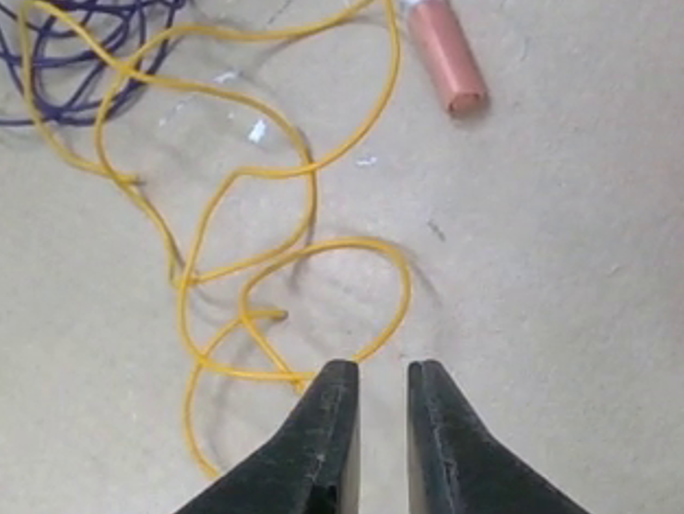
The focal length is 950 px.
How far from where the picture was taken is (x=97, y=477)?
28.3 centimetres

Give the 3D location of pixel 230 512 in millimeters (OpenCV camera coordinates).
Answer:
(-10, 23, 86)

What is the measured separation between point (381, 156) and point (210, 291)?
2.52 inches

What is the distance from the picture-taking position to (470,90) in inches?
10.05

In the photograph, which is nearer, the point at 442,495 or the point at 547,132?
the point at 442,495

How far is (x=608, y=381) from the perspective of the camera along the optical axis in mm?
234

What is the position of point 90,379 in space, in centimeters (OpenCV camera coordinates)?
(-7.6, 3.7, 29.1)

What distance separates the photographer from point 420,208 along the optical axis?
10.33 inches

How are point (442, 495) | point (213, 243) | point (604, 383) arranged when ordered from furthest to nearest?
point (213, 243), point (604, 383), point (442, 495)

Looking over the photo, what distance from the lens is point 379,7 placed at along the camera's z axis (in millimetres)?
280

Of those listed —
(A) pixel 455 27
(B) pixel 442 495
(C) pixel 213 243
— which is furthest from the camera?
(C) pixel 213 243

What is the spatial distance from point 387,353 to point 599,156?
77mm

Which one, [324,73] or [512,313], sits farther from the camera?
[324,73]

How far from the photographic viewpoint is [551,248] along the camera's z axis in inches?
9.71

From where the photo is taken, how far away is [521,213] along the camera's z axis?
0.826 ft

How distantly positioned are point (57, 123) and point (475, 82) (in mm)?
141

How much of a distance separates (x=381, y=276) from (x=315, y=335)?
0.025 m

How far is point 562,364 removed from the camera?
239 mm

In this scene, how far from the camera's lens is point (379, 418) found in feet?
0.836

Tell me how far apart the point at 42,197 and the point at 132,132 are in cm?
3.7

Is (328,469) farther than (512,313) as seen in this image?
No

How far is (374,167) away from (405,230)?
0.021 metres

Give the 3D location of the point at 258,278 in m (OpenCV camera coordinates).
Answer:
(-0.023, 0.006, 0.275)
